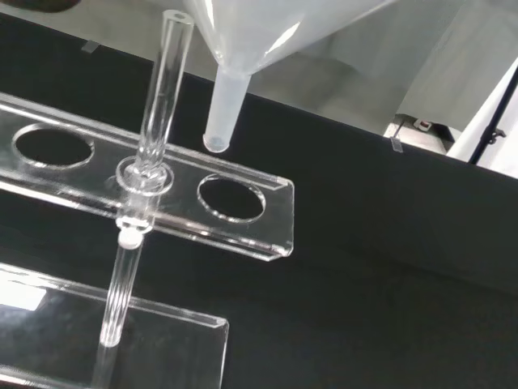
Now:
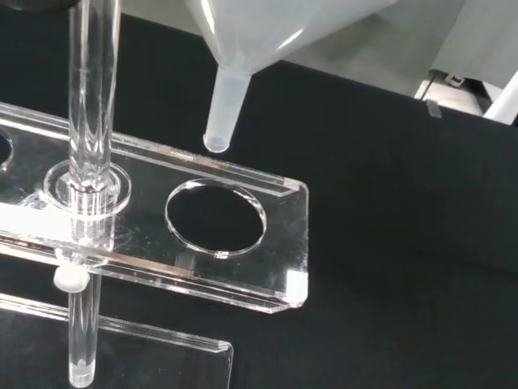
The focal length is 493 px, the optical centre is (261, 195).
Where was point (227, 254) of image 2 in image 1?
[240, 221]
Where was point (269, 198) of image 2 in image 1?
[266, 190]
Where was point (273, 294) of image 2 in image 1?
[271, 246]
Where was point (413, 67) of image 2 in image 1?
[382, 110]
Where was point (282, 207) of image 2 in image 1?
[276, 196]
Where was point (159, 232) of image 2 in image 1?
[194, 205]
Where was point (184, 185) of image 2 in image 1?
[209, 178]
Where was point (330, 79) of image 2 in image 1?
[309, 117]
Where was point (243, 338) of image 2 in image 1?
[235, 321]
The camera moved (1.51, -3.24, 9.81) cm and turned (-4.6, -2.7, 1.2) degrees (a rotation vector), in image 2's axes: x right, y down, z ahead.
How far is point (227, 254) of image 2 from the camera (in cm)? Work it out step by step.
Match in image 1: (240, 221)
Lens distortion: small
Without the rotation = (240, 221) rotated by (4.6, 2.7, -1.2) degrees = (263, 182)
Shift in y = 182 − 254 = -72 px
Pixels from centre = 182 − 195 = -13 px
Depth = (focal length × move down − pixels from centre × move ahead) ÷ shift = (493 × (-3.24) − (-13) × 9.81) ÷ (-72) = (-1597.32 − (-127.53)) ÷ (-72) = -1469.79 ÷ (-72) = 20.4 cm
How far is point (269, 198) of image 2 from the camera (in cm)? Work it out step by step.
Match in image 1: (266, 190)
Lens distortion: small
Without the rotation = (266, 190) rotated by (4.6, 2.7, -1.2) degrees = (289, 150)
Shift in y = 150 − 198 = -48 px
Pixels from centre = 150 − 195 = -45 px
Depth = (focal length × move down − pixels from centre × move ahead) ÷ shift = (493 × (-3.24) − (-45) × 9.81) ÷ (-48) = (-1597.32 − (-441.45)) ÷ (-48) = -1155.87 ÷ (-48) = 24.1 cm
